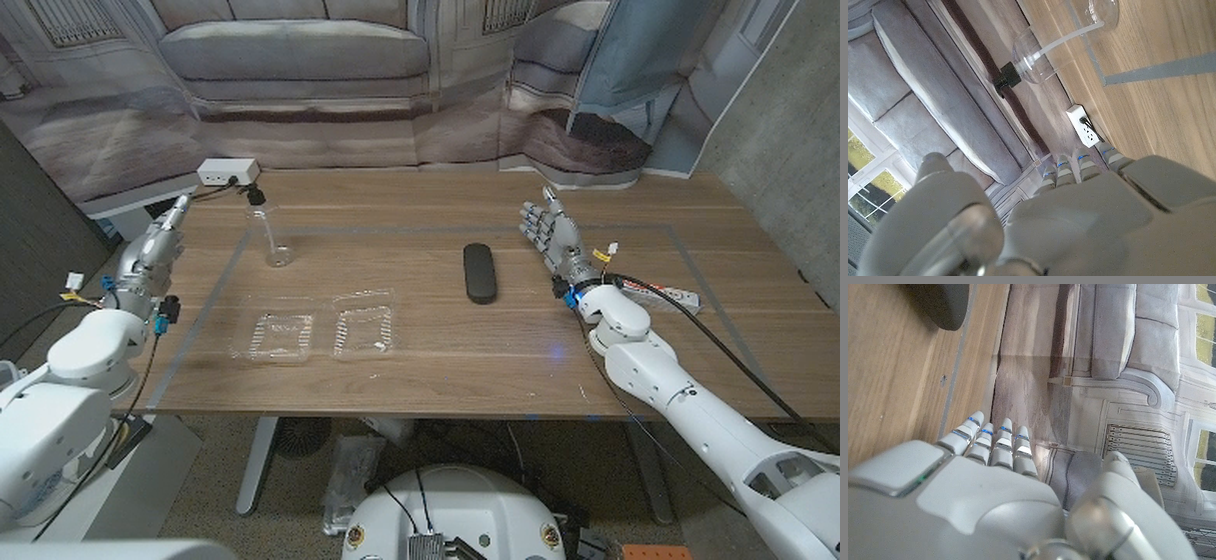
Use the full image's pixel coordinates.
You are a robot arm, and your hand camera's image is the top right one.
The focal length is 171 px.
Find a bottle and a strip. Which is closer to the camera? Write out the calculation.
Bottle: at (1044, 56), depth ≈ 23.8 cm
Strip: at (1083, 127), depth ≈ 59.8 cm
Compare the depths: 23.8 < 59.8
Closer to the camera: bottle
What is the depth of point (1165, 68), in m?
0.208
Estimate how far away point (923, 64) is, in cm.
47.1
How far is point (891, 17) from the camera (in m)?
0.441
